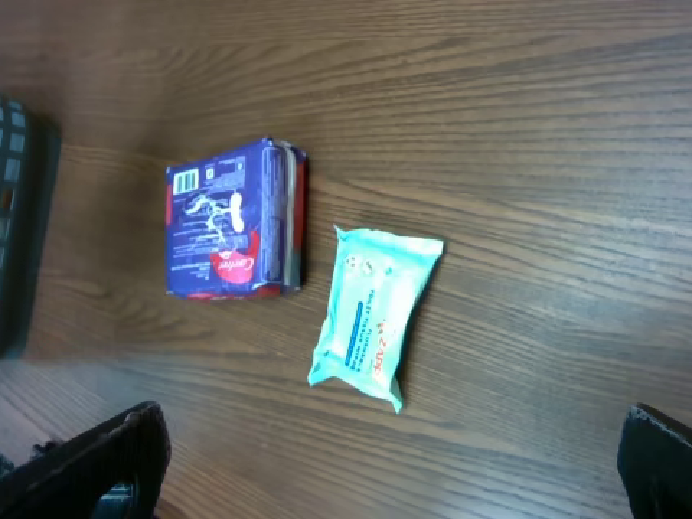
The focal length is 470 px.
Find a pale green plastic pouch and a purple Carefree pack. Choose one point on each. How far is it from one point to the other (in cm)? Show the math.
Pale green plastic pouch: pixel (384, 264), depth ≈ 34.3 cm
Purple Carefree pack: pixel (237, 192), depth ≈ 37.7 cm
Offset in the image plane ≈ 13.2 cm
Depth offset = 37.7 − 34.3 = 3.4 cm
Total distance = √(offset in the image plane² + depth offset²) = √(13.2² + 3.4²) = 13.6 cm
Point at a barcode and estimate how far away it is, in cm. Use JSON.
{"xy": [185, 179], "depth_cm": 41.0}
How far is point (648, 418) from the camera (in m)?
0.08
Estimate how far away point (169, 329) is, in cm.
48.6
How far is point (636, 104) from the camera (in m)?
0.30
